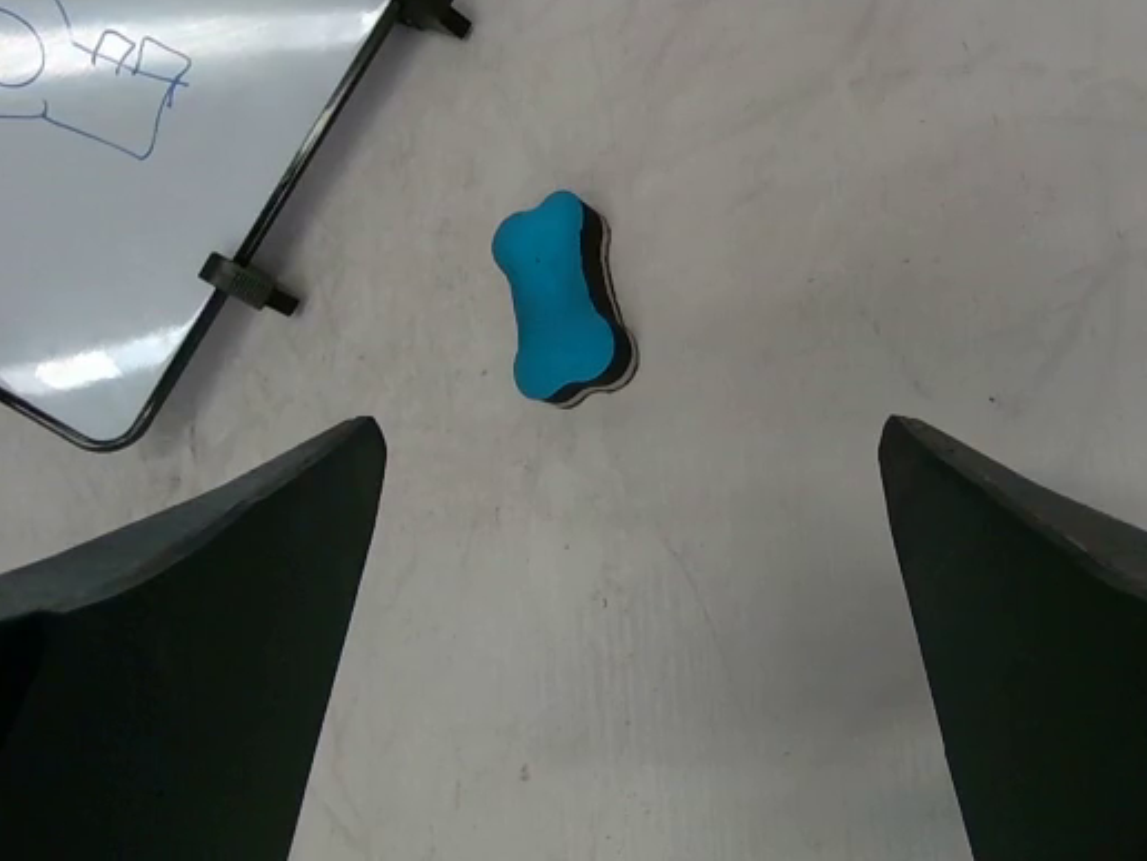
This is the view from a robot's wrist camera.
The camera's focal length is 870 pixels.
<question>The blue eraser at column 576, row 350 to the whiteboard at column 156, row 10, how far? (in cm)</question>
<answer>25.6 centimetres.</answer>
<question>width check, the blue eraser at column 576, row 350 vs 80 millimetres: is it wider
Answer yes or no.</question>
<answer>No.</answer>
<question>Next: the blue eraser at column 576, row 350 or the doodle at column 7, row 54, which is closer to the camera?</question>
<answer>The blue eraser.</answer>
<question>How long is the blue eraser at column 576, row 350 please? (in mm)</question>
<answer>73 millimetres.</answer>
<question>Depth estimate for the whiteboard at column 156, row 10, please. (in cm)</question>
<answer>37.6 centimetres.</answer>
